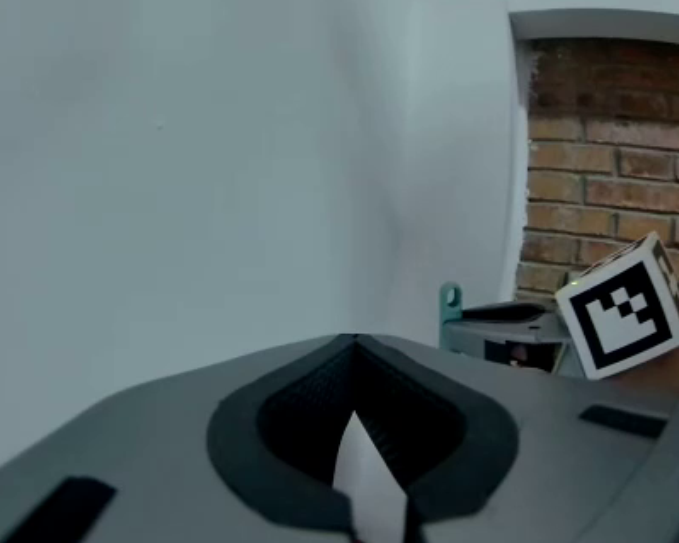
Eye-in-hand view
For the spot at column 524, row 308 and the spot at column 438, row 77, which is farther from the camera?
The spot at column 438, row 77

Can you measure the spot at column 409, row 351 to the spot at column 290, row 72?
8.3 in

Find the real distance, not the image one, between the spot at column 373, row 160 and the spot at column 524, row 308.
9.0 in

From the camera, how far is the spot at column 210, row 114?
5.3 in

